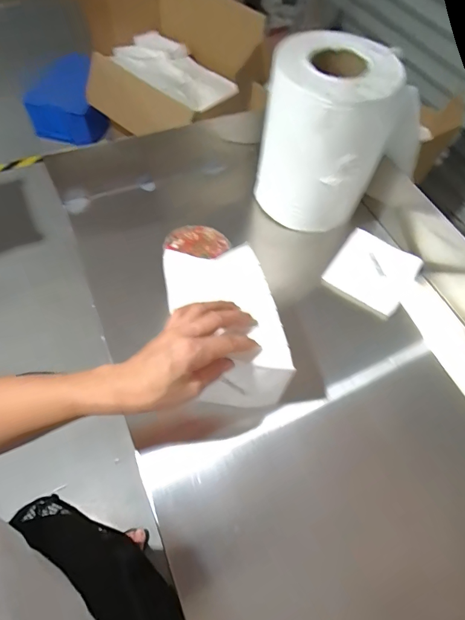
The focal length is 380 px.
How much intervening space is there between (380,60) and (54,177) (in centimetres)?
52.1

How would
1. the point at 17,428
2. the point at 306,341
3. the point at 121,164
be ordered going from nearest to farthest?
1. the point at 17,428
2. the point at 121,164
3. the point at 306,341

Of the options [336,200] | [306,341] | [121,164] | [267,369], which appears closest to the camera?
[267,369]

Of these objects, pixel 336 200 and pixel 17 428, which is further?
pixel 336 200

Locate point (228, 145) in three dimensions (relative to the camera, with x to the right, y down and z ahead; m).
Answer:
(-0.007, -0.311, 0.725)

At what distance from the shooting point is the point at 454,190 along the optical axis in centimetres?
171.2

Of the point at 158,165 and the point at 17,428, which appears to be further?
the point at 158,165

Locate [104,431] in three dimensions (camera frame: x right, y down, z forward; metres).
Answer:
(-0.408, 0.387, 1.219)

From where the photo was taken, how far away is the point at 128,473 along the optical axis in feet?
4.125

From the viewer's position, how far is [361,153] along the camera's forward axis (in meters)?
0.529

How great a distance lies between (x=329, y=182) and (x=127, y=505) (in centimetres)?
117.6

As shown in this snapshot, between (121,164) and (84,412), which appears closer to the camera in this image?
(84,412)

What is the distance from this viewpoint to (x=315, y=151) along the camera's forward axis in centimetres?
53.4

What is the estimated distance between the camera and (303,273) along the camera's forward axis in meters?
0.831

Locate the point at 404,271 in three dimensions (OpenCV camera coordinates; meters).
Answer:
(0.273, -0.062, 0.607)

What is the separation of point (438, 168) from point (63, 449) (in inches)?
72.79

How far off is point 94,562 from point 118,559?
2.6 centimetres

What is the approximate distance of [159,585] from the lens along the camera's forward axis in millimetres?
420

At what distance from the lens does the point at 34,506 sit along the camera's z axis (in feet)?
1.341

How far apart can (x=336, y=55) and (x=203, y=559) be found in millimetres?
949

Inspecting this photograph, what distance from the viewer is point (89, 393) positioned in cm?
34.0

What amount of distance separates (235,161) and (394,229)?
341mm

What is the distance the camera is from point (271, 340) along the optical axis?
41.9 centimetres
